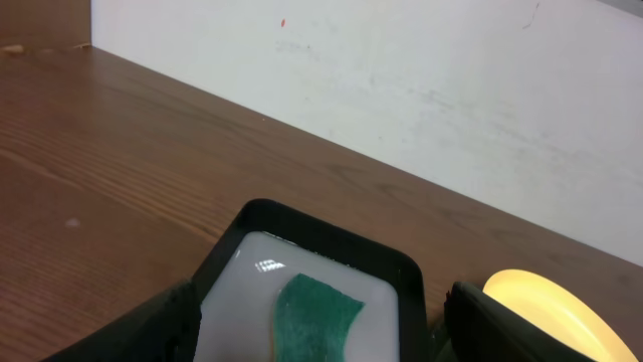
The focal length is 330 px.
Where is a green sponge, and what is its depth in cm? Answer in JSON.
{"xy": [315, 312], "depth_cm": 25.3}
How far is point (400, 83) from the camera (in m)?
0.538
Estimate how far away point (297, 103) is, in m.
0.587
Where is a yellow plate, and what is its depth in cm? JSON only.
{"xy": [527, 293], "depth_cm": 36.6}
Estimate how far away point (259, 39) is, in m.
0.546
